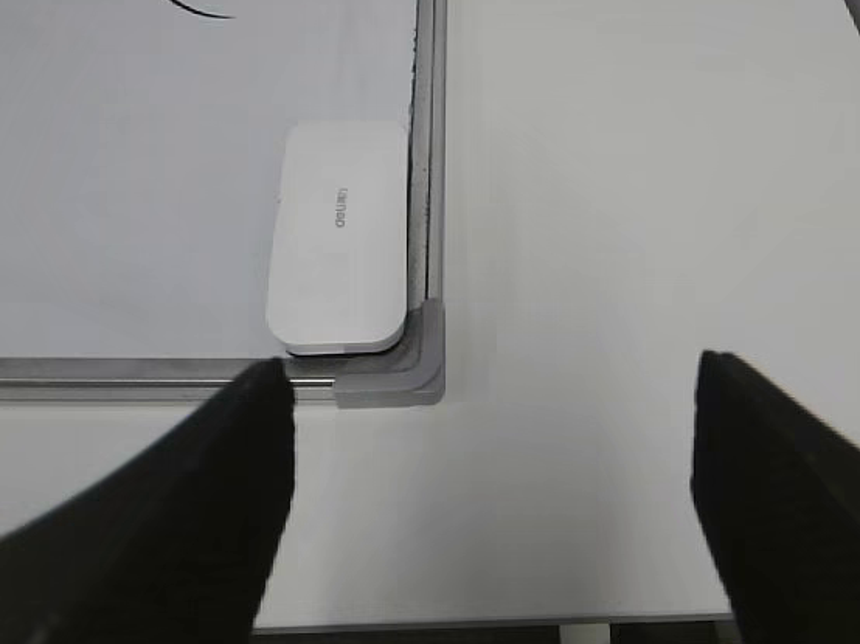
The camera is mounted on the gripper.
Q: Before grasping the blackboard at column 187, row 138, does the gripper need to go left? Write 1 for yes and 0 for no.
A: 1
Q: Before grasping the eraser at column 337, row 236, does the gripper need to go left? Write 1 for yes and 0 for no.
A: 1
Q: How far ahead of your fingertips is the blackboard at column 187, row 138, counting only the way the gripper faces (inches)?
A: 12.1 in
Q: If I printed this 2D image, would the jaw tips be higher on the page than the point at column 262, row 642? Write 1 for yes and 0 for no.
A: 1
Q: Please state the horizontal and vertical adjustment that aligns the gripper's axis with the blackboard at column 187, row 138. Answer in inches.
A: left by 6.3 in; down by 1.7 in
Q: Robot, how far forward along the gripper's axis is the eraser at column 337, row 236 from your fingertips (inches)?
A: 8.8 in
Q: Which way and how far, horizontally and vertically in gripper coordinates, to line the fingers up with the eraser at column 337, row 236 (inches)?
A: left by 2.6 in; down by 2.6 in
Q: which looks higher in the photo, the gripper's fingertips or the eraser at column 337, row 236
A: the eraser at column 337, row 236
